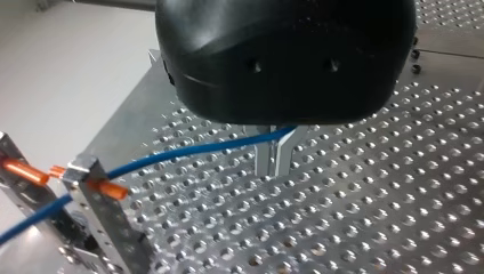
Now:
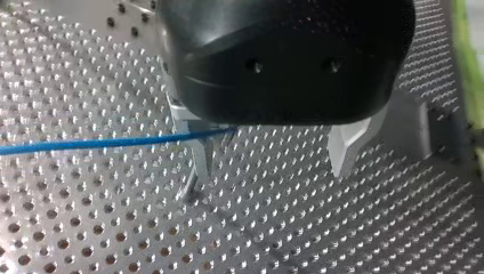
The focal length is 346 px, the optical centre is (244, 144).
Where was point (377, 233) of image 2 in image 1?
out of view
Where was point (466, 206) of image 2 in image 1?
out of view
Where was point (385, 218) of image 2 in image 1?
out of view
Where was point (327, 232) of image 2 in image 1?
out of view
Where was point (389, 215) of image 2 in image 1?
out of view
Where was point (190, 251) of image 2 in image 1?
out of view
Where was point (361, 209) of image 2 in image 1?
out of view
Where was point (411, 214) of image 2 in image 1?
out of view
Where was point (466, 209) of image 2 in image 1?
out of view
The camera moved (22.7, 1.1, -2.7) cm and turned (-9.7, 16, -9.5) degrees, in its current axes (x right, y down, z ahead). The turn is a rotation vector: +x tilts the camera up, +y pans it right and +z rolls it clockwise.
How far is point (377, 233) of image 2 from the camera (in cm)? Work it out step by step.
Match in image 1: out of view, so can't triangulate
Estimated depth ≈ 38.5 cm
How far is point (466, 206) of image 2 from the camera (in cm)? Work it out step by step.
Match in image 1: out of view, so can't triangulate
Estimated depth ≈ 44.8 cm
